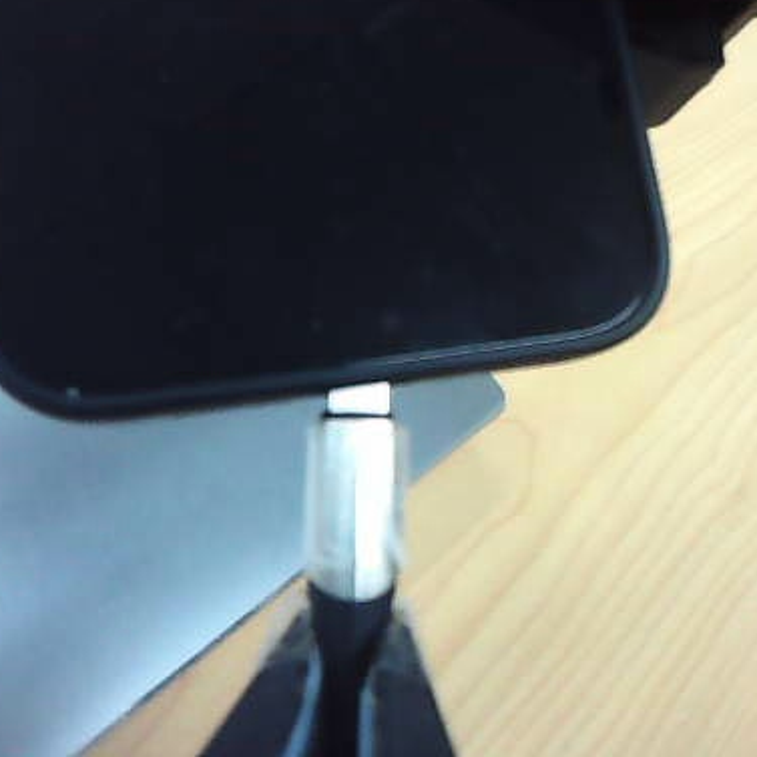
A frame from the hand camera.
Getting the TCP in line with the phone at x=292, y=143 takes 0.007 m left and 0.043 m up.
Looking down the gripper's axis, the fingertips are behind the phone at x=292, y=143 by 0.032 m.
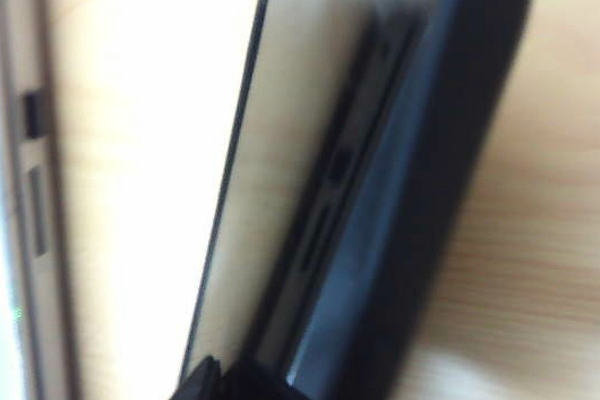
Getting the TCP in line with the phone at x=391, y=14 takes 0.021 m right and 0.054 m up.
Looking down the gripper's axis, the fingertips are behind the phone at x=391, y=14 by 0.051 m.
